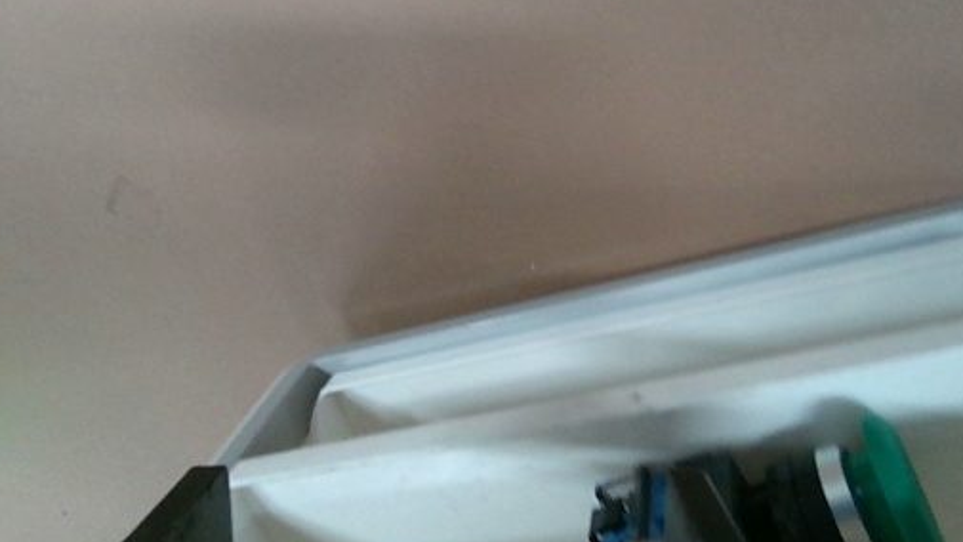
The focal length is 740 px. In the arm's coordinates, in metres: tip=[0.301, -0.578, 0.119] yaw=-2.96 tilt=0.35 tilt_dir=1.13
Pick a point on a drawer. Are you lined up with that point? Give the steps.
Drawer: at (679, 319)
Spot straight below the gripper: (488, 402)
Gap right in the image ≈ 0.053 m
Gap up in the image ≈ -0.002 m
Image right, in the arm's axes = (cos(yaw), sin(yaw)) = (cos(-2.96), sin(-2.96)) = (-0.984, -0.181)
Image up, in the arm's axes = (-sin(yaw), cos(yaw)) = (0.181, -0.984)
Move = gap right · image right + gap up · image up = 0.053 · (-0.984, -0.181) + (-0.002) · (0.181, -0.984) = (-0.053, -0.008) m
Target = tip + move = (0.301, -0.578) + (-0.053, -0.008) = (0.248, -0.586) m
Length of the move = √((-0.053)² + (-0.008)²) = 0.054 m
Lined up (within 0.02 m)? 0.054 ≥ 0.02, so no
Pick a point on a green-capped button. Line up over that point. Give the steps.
Green-capped button: at (775, 520)
Spot straight below the gripper: (488, 402)
Gap right in the image ≈ 0.073 m
Gap up in the image ≈ -0.007 m
Image right, in the arm's axes = (cos(yaw), sin(yaw)) = (cos(-2.96), sin(-2.96)) = (-0.984, -0.181)
Image up, in the arm's axes = (-sin(yaw), cos(yaw)) = (0.181, -0.984)
Move = gap right · image right + gap up · image up = 0.073 · (-0.984, -0.181) + (-0.007) · (0.181, -0.984) = (-0.073, -0.006) m
Target = tip + move = (0.301, -0.578) + (-0.073, -0.006) = (0.228, -0.584) m
Length of the move = √((-0.073)² + (-0.006)²) = 0.073 m
Lined up before moving (within 0.02 m)? 0.073 ≥ 0.02, so no
